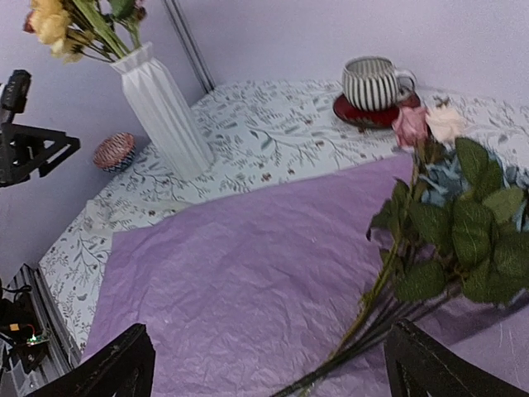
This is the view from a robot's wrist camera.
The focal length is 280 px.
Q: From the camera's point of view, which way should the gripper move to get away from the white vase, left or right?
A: right
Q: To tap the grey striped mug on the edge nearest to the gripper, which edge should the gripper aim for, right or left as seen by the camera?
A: left
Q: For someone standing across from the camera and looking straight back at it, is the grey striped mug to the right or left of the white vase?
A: left
